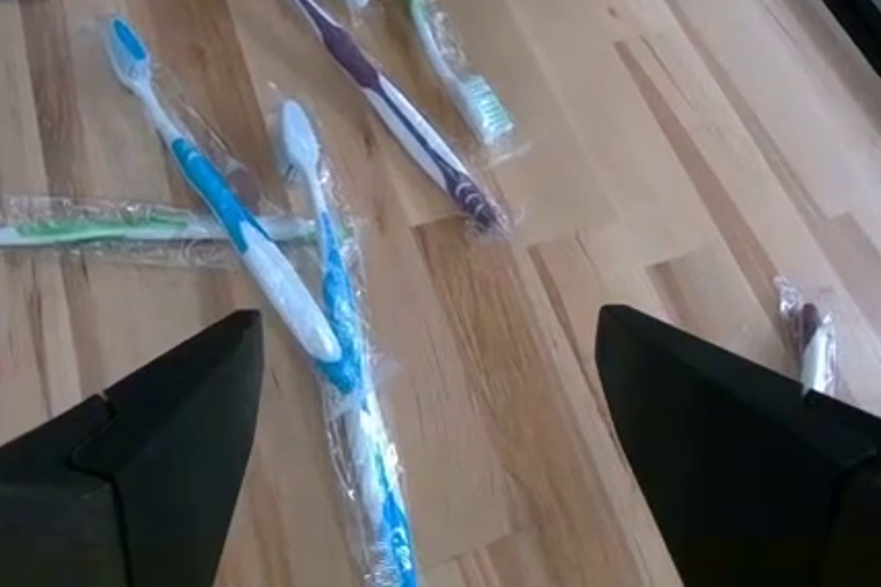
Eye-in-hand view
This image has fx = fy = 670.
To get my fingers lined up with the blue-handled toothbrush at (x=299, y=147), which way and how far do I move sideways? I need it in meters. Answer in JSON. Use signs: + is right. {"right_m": -0.043}
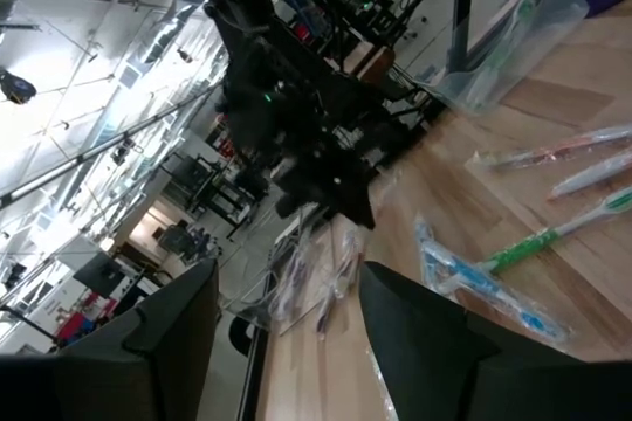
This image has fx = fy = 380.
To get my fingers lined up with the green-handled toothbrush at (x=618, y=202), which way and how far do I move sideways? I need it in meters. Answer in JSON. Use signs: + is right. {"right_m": 0.254}
